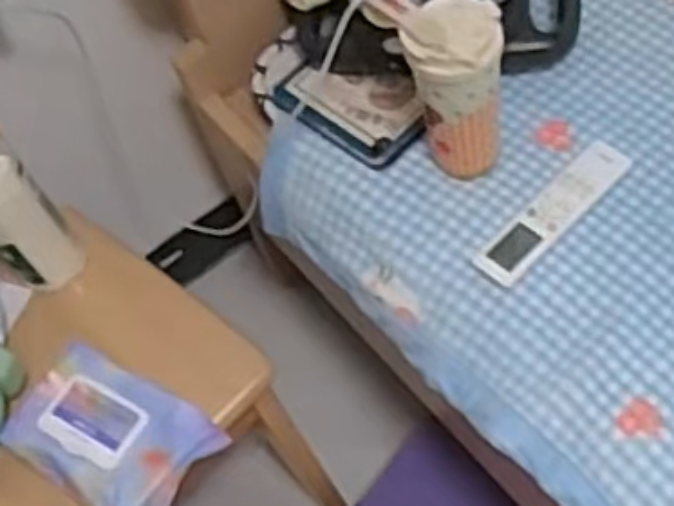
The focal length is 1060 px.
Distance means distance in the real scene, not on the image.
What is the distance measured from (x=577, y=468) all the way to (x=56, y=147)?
29.71 inches

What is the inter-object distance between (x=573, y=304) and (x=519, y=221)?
9.8 cm

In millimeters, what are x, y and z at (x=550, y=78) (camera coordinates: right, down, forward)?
(227, -185, 1111)

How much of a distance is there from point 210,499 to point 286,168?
496 millimetres

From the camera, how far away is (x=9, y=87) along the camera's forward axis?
1.237 metres

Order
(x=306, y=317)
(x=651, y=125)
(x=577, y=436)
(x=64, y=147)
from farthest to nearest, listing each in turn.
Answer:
(x=306, y=317) > (x=64, y=147) > (x=651, y=125) > (x=577, y=436)

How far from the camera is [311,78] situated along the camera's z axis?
112.9cm

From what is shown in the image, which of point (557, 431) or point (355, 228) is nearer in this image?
point (557, 431)

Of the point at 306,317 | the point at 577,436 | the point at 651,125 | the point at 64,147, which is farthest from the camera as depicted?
the point at 306,317

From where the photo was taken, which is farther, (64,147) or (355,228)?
(64,147)

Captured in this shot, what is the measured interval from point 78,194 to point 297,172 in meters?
0.379

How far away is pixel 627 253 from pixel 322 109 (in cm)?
34.5

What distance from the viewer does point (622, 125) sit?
3.525ft

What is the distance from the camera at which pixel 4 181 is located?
1063 mm

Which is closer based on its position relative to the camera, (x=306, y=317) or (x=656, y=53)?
(x=656, y=53)

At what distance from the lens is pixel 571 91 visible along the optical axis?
3.622 ft

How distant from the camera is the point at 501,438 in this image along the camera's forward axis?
94.6 cm

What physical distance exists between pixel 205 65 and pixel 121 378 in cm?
39.4

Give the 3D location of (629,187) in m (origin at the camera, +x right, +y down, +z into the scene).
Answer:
(0.290, -0.065, 1.024)

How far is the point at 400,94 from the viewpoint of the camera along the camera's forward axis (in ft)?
3.662

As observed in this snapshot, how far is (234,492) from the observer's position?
54.76 inches

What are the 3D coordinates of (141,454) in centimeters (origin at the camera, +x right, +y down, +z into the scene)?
(-17.1, 18.0, 95.7)

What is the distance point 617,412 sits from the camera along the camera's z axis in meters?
0.911
